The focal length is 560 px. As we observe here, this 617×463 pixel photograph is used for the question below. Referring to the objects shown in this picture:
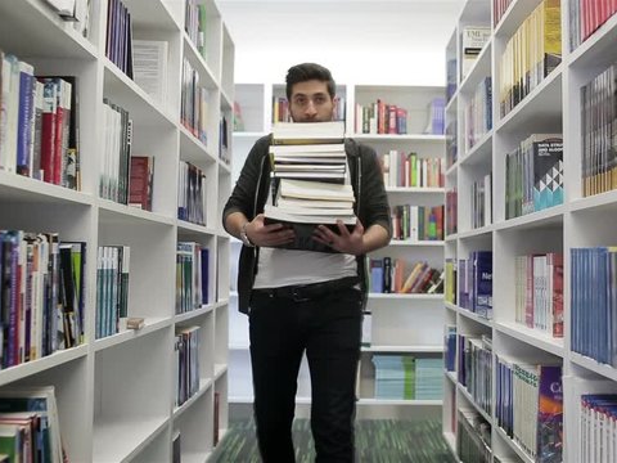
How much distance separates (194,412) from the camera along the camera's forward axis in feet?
9.11

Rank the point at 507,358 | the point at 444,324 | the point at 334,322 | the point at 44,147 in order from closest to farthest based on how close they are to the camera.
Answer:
the point at 44,147
the point at 334,322
the point at 507,358
the point at 444,324

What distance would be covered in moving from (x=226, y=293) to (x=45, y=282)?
2.10 metres

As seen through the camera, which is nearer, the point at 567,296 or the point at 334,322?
the point at 567,296

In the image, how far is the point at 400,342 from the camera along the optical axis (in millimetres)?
3997

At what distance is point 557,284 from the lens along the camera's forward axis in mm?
1577

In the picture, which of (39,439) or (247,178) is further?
(247,178)

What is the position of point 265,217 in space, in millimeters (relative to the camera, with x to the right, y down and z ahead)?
(-119, -38, 1580)

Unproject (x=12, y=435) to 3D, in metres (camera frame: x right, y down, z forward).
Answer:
(-0.56, 0.38, 1.11)

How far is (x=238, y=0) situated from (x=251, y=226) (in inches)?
121

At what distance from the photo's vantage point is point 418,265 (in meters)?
3.79

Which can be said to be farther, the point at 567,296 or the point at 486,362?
the point at 486,362

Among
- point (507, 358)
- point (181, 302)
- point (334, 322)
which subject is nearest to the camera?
point (334, 322)

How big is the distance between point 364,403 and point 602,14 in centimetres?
298

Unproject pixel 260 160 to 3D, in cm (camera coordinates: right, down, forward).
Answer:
(-16, -23, 187)

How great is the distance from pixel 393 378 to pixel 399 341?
0.37 meters

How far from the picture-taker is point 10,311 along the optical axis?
42.5 inches

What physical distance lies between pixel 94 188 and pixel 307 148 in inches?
21.8

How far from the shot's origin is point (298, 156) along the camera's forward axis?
5.09 ft

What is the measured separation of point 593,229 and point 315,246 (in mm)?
741

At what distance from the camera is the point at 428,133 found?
3913mm

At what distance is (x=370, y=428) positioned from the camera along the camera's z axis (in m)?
3.49

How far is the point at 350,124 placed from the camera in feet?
12.6
